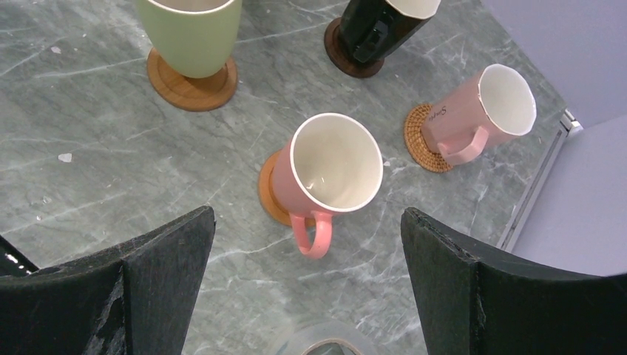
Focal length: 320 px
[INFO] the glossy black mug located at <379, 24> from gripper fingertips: 25.5 centimeters.
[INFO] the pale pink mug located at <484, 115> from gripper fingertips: 25.7 centimeters.
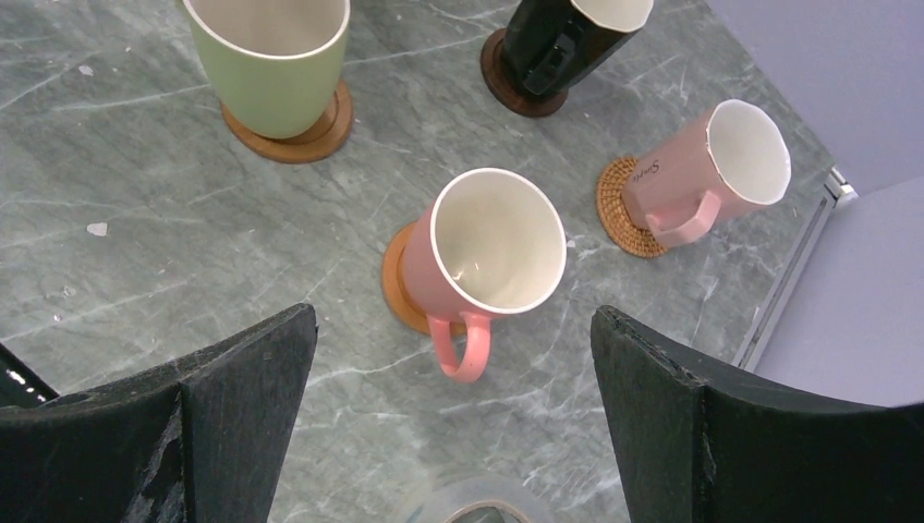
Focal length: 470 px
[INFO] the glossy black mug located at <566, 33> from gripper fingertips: 26.1 centimeters.
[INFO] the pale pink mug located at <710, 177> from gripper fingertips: 25.9 centimeters.
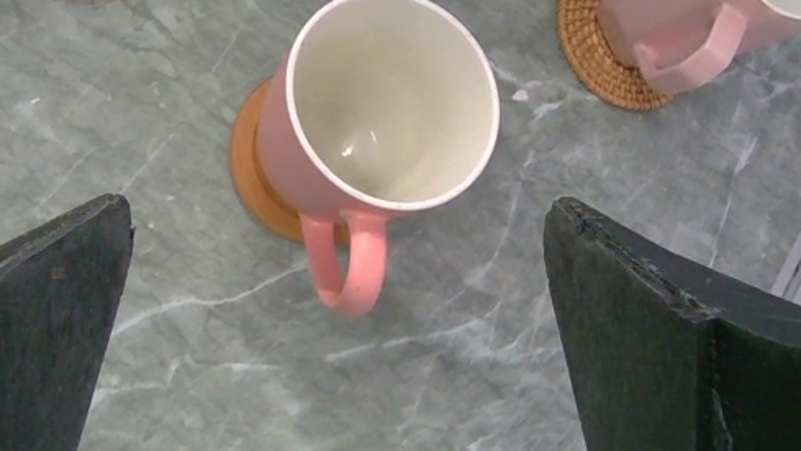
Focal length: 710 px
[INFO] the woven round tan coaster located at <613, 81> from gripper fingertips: 31.1 centimeters.
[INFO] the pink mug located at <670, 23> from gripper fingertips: 27.1 centimeters.
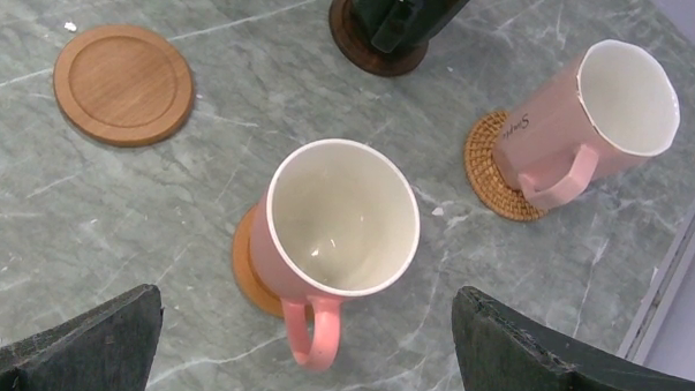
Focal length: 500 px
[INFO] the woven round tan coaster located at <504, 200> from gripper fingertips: 30.7 centimeters.
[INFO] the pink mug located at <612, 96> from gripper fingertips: 31.6 centimeters.
